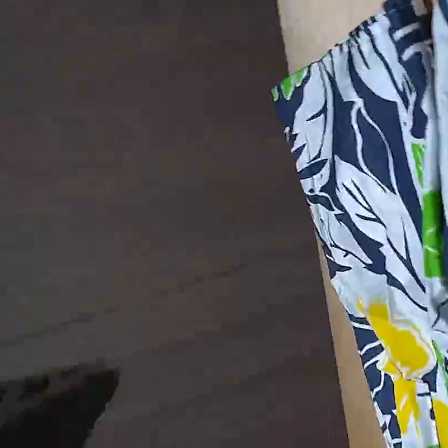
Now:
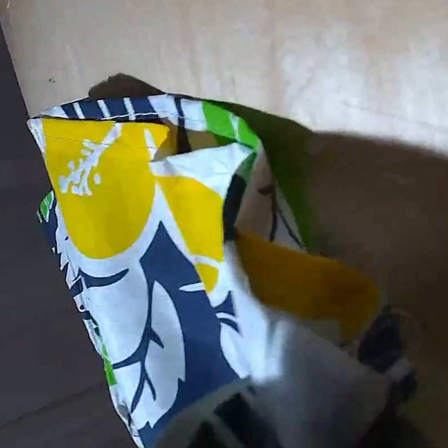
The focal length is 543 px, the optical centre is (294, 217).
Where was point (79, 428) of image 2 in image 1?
[230, 300]
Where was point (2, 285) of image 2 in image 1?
[177, 157]
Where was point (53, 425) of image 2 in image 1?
[208, 294]
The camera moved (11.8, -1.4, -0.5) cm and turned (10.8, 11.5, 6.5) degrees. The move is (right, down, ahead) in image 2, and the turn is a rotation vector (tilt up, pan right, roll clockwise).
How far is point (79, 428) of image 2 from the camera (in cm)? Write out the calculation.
Same point in image 1: (230, 300)
Lens distortion: too large to triangulate
Depth ≈ 115.4 cm
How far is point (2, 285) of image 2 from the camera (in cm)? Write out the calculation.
Same point in image 1: (177, 157)
Lens distortion: too large to triangulate
Depth ≈ 101.1 cm
